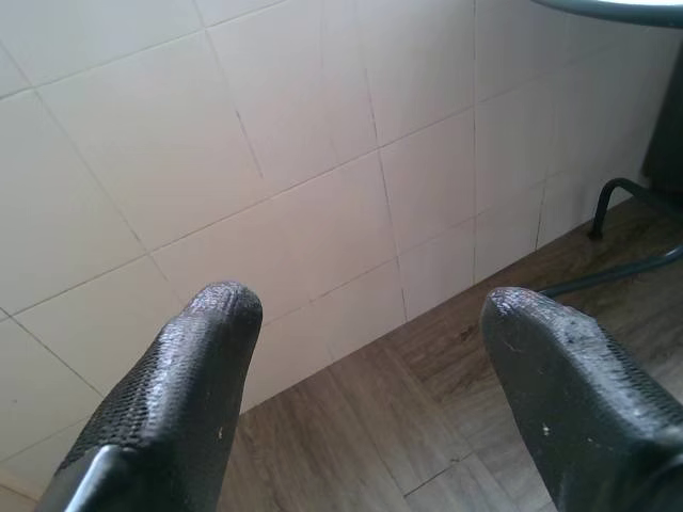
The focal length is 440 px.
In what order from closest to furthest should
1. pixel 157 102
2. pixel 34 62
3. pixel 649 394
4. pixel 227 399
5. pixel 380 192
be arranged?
1. pixel 649 394
2. pixel 227 399
3. pixel 34 62
4. pixel 157 102
5. pixel 380 192

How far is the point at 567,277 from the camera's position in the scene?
1.058 metres

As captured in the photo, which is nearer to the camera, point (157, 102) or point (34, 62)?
point (34, 62)

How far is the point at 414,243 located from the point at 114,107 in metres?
0.577

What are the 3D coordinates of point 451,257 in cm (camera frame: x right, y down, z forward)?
(24.3, -0.1, 96.6)

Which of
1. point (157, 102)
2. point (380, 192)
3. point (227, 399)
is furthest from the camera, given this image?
point (380, 192)

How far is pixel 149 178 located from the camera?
1.841 ft

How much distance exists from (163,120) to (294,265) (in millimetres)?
322

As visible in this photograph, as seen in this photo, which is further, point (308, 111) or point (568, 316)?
point (308, 111)

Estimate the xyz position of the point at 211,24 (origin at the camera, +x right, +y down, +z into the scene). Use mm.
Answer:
(-149, -268, 493)

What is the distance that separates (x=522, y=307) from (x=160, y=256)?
0.622m

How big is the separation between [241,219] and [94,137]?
222 mm

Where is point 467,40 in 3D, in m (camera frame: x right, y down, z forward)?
(0.192, -0.334, 0.658)

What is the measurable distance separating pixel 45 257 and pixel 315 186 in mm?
379

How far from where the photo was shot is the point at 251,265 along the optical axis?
28.18 inches

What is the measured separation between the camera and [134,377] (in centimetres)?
6.3

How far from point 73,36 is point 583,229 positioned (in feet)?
3.904

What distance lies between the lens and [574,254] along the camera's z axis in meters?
1.110

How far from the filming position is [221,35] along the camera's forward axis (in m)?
0.504

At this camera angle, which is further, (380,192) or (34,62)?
(380,192)

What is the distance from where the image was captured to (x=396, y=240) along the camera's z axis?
84.7 cm

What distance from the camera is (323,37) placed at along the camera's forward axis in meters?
0.557

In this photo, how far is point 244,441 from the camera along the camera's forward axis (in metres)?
0.904
